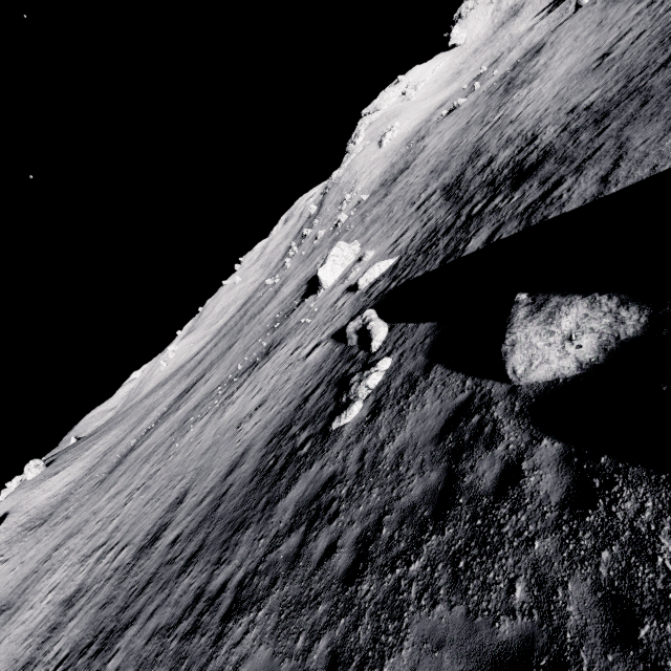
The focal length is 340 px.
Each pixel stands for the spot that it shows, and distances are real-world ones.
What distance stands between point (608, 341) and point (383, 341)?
8.18 meters

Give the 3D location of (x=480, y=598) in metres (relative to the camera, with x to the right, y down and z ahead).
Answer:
(1.83, 3.30, 4.22)

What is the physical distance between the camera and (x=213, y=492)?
49.0 feet

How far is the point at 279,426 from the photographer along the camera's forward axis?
49.2 feet

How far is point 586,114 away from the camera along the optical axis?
50.8 feet

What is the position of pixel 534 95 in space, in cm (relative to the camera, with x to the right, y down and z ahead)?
(1642, -1980, 2773)

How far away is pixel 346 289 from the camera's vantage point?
83.0ft

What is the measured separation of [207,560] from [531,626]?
1028cm

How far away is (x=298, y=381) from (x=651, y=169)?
600 inches

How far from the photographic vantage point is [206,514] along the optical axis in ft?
44.9

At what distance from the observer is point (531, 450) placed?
5.17 metres

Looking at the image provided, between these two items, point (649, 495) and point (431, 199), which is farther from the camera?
point (431, 199)

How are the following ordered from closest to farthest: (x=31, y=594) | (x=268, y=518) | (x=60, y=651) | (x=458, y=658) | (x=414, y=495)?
(x=458, y=658)
(x=414, y=495)
(x=268, y=518)
(x=60, y=651)
(x=31, y=594)

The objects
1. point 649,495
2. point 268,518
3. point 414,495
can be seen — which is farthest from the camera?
point 268,518

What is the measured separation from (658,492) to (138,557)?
19.7m

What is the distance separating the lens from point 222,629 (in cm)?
766

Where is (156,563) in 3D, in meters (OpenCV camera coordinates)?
(-7.31, 9.32, 13.72)

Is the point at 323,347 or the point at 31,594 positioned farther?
the point at 31,594

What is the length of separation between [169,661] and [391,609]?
23.7 feet

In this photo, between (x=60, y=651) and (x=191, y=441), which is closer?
(x=60, y=651)

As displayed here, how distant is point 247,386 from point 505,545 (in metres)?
22.4

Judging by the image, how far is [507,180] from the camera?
16.6 metres

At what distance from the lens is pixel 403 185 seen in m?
44.5
